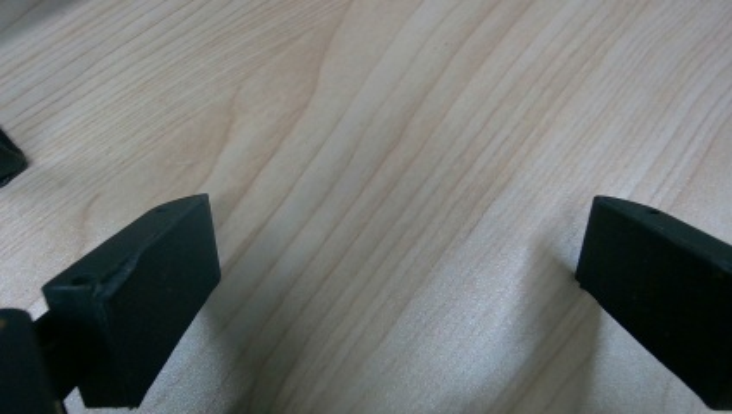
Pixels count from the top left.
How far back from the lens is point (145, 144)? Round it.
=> 15 cm
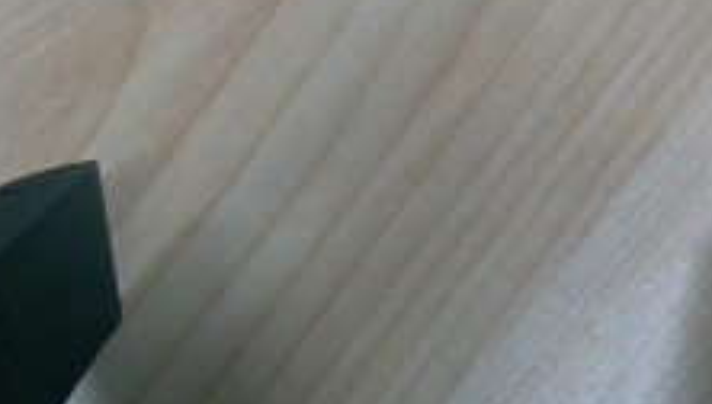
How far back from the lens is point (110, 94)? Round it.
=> 15 cm
